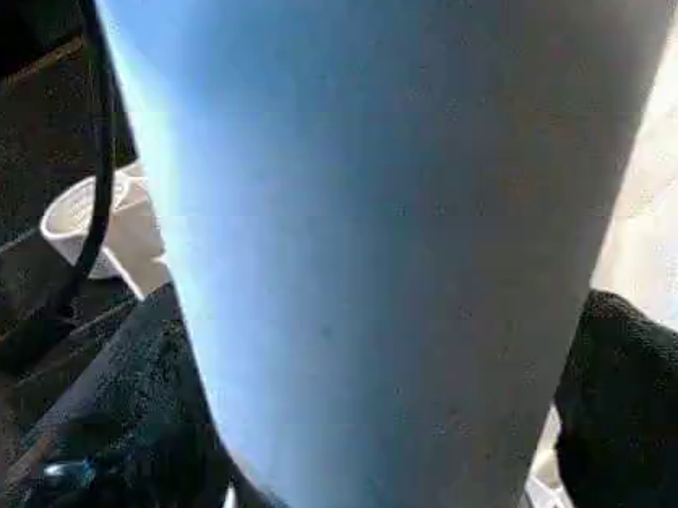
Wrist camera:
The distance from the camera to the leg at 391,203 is 2in.
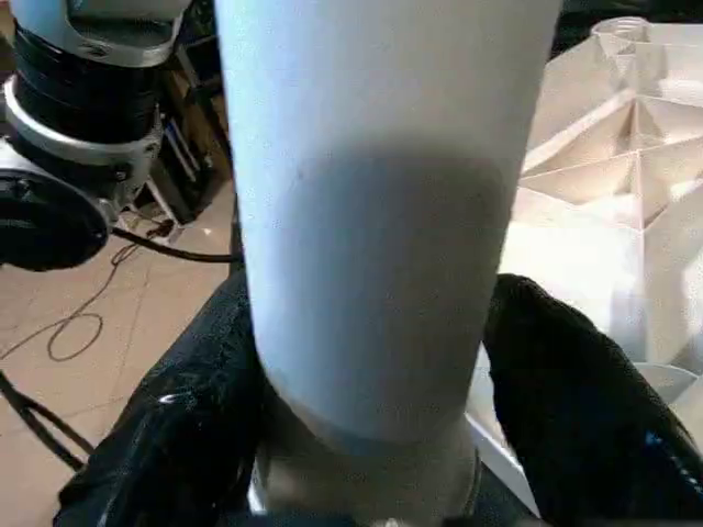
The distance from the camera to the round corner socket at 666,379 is 9in.
